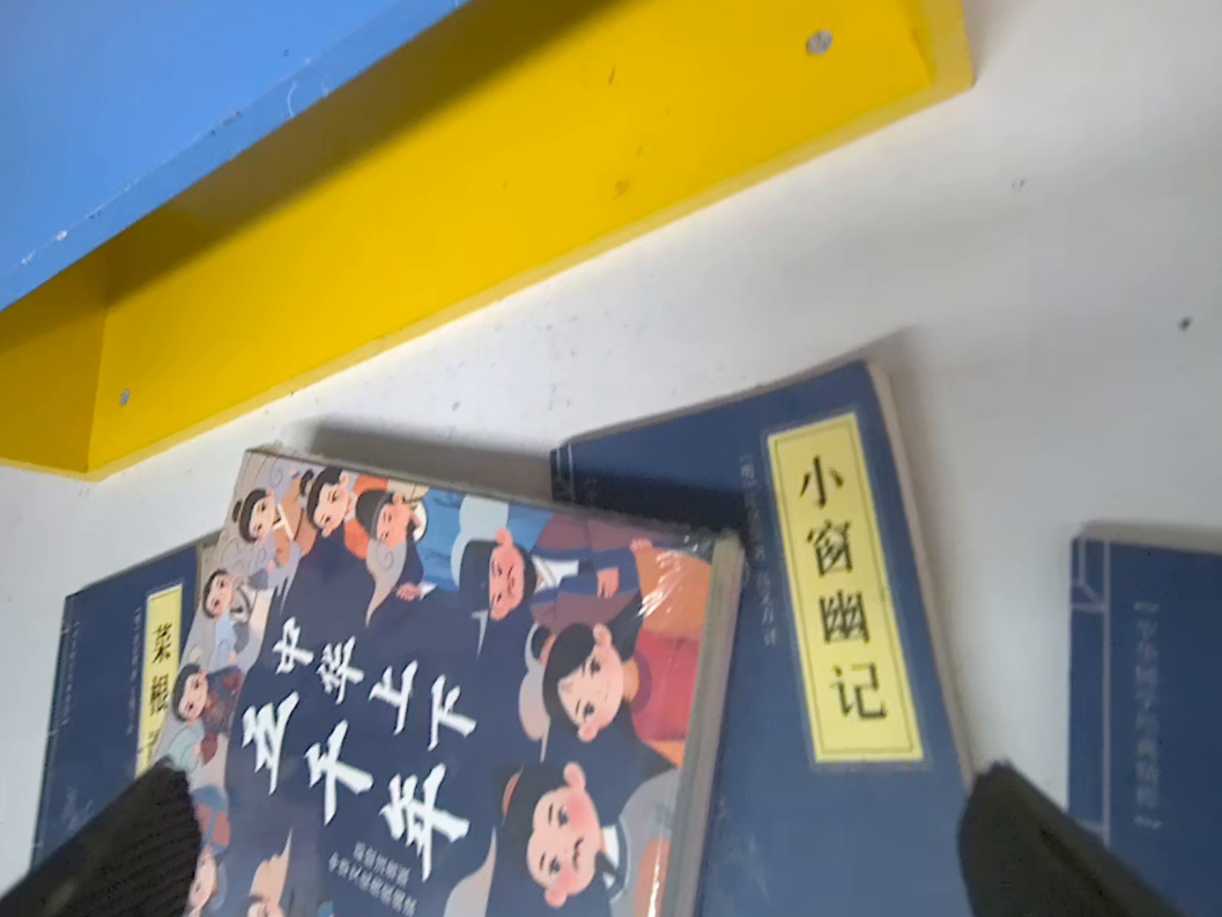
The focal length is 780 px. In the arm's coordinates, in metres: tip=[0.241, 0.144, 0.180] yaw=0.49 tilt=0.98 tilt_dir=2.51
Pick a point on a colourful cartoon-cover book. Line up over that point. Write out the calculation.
Colourful cartoon-cover book: at (442, 724)
Where the gripper would land: (878, 739)
Error right in the image ≈ -0.138 m
Error up in the image ≈ 0.003 m
Image right, in the arm's axes = (cos(yaw), sin(yaw)) = (cos(0.49), sin(0.49)) = (0.882, 0.471)
Image up, in the arm's axes = (-sin(yaw), cos(yaw)) = (-0.471, 0.882)
Move = error right · image right + error up · image up = -0.138 · (0.882, 0.471) + 0.003 · (-0.471, 0.882) = (-0.123, -0.062) m
New position = tip + move = (0.241, 0.144) + (-0.123, -0.062) = (0.118, 0.082) m
Length of the move = √((-0.123)² + (-0.062)²) = 0.138 m
Already lined up (within 0.02 m)? 0.138 ≥ 0.02, so no
